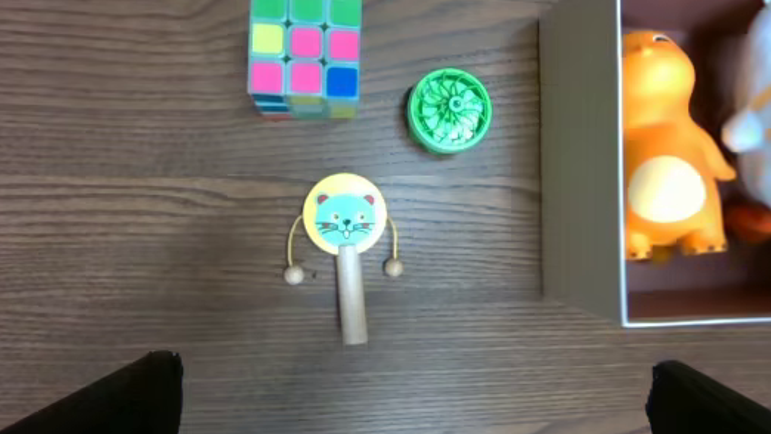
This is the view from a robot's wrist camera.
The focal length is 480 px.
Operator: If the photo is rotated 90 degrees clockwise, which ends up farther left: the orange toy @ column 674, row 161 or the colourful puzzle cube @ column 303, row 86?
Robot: the orange toy
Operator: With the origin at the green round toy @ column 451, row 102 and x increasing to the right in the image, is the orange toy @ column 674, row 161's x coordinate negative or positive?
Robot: positive
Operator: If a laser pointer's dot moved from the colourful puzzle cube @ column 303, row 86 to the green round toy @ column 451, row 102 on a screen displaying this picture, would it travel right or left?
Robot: right
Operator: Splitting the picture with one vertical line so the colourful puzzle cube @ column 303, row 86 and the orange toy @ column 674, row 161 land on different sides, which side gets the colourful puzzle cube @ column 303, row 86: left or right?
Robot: left
